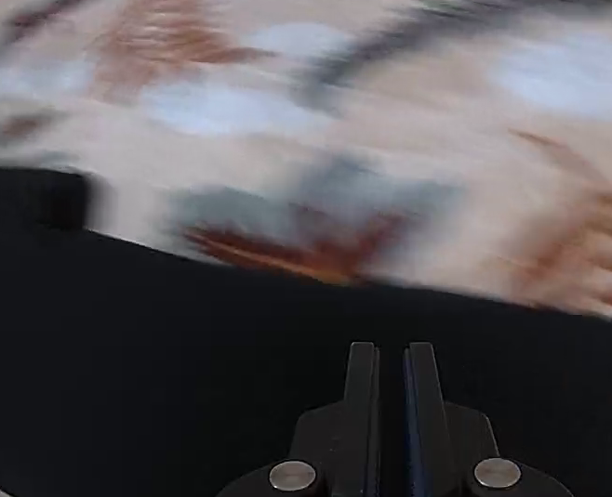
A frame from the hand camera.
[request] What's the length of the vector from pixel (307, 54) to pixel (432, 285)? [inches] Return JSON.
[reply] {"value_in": 7.2}
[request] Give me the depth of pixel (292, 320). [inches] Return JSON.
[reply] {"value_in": 8.4}
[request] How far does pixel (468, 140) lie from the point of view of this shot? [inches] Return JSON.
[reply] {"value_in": 10.1}
